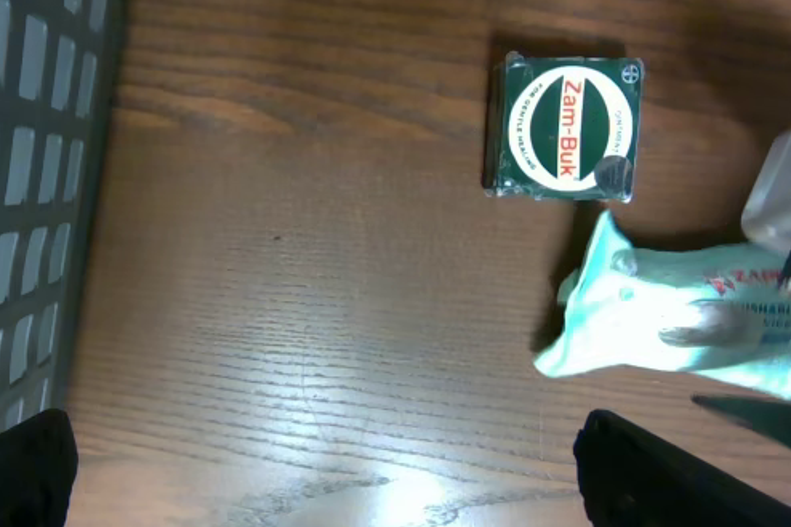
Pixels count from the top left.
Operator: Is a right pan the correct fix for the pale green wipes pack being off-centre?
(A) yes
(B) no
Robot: A
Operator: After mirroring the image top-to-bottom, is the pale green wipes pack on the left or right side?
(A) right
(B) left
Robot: A
